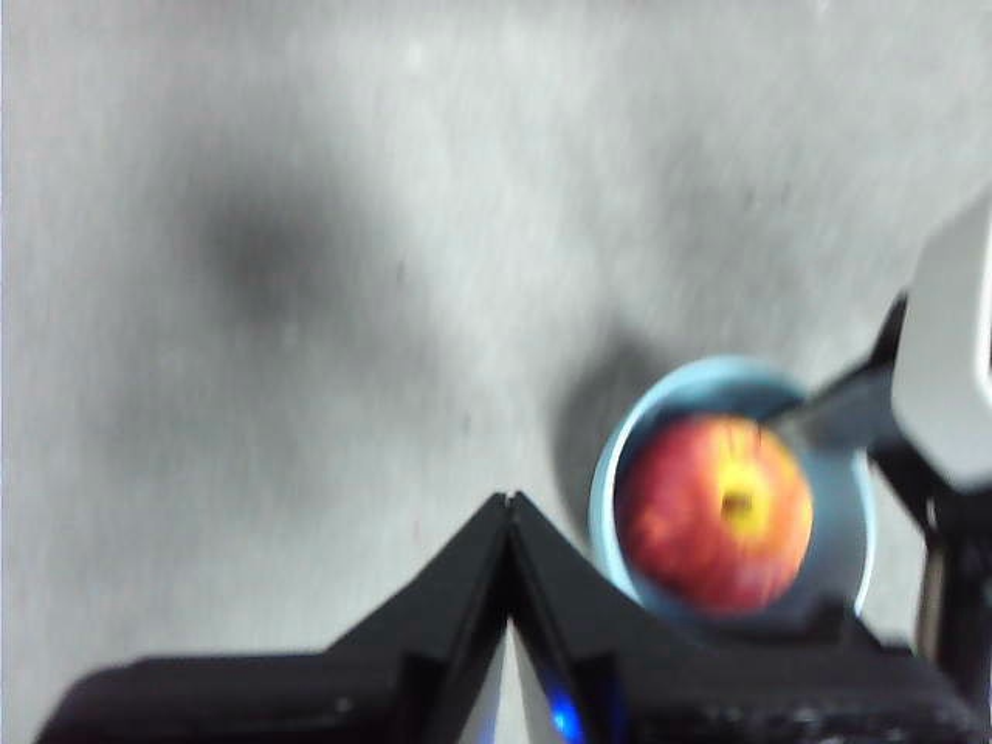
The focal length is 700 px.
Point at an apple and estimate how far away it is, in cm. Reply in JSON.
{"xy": [715, 499], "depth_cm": 26.4}
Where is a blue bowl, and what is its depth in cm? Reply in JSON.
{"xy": [741, 386], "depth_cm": 29.3}
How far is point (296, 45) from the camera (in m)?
0.322
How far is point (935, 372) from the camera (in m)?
0.176
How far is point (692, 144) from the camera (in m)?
0.374
